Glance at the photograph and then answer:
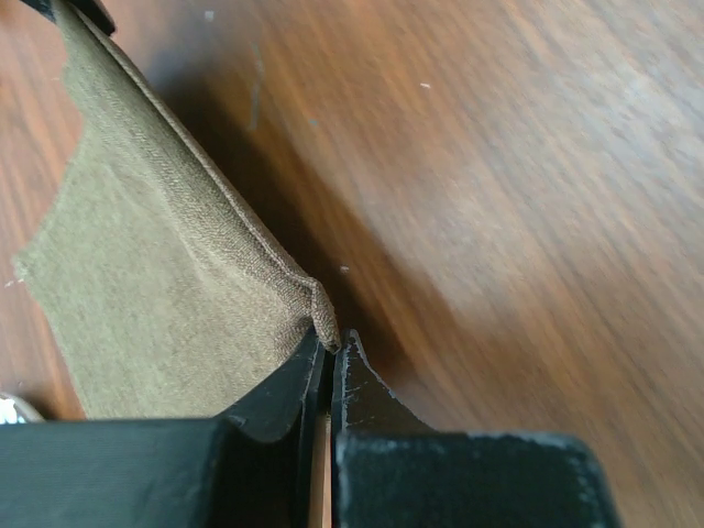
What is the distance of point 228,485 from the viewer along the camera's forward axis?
3.6 centimetres

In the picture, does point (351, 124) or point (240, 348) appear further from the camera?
point (240, 348)

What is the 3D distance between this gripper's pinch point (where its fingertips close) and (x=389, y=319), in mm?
32

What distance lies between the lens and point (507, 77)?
0.145 meters

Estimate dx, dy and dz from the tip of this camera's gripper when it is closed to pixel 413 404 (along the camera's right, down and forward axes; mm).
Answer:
(29, 29, 20)

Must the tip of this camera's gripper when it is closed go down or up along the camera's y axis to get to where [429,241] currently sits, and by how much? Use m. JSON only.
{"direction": "up", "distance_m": 0.034}

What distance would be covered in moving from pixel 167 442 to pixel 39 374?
1.273 ft

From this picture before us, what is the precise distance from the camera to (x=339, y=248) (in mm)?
183

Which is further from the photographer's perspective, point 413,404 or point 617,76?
point 413,404

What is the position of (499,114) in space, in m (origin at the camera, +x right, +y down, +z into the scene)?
(0.048, -0.052, 0.147)

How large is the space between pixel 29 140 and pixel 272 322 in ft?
0.926

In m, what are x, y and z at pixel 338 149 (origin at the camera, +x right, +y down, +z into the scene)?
(-0.009, -0.050, 0.180)

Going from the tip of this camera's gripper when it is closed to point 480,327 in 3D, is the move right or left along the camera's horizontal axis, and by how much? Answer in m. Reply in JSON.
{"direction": "right", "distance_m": 0.052}

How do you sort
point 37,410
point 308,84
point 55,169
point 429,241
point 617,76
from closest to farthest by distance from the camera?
1. point 617,76
2. point 429,241
3. point 308,84
4. point 55,169
5. point 37,410

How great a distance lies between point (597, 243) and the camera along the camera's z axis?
133 mm

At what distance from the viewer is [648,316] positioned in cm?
12.7

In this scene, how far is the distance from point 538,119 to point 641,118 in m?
0.029

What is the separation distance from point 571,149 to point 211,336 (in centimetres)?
17.8

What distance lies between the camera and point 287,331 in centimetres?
18.1

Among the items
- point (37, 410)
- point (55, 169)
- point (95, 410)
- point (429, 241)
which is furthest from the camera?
point (37, 410)

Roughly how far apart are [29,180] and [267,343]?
0.892ft

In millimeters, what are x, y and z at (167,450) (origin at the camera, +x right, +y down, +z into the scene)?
(-15, 14, 32)

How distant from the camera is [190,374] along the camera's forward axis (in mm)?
227

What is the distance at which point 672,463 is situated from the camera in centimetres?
12.6

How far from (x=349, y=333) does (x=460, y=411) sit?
0.187 ft

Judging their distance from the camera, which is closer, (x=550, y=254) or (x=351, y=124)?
(x=550, y=254)

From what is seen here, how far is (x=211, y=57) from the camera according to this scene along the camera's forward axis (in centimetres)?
21.7
